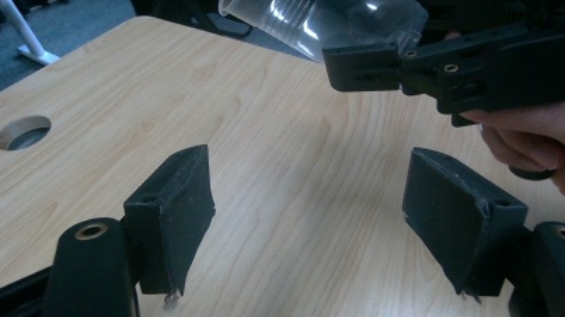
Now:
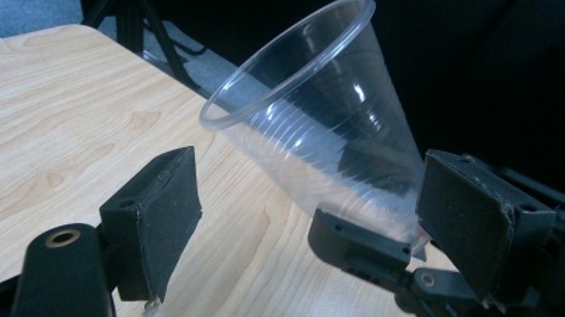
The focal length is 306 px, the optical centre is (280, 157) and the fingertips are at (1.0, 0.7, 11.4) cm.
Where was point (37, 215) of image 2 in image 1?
[141, 152]
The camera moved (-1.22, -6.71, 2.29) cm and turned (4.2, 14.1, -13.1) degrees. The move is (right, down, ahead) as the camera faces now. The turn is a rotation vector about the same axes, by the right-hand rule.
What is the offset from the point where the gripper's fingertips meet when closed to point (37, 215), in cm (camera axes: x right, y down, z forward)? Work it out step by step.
In image 1: (141, 152)
Lens distortion: small
Without the rotation = (141, 152) rotated by (-4.2, -14.1, 13.1) degrees = (41, 129)
Shift in y = 129 − 215 = -86 px
Pixels from centre = 129 − 157 = -28 px
Depth = (focal length × move down − pixels from centre × move ahead) / shift = (306 × (-6.71) − (-28) × 2.29) / (-86) = (-2053.26 − (-64.12)) / (-86) = -1989.14 / (-86) = 23.1 cm
Right of the camera ≈ -18.6 cm
Down from the camera ≈ 4.4 cm
From the fingertips = (right, down, depth) − fingertips = (-18.6, 4.4, 23.1) − (1.0, 0.7, 11.4) = (-19.6, 3.7, 11.7) cm
Between the fingers? no
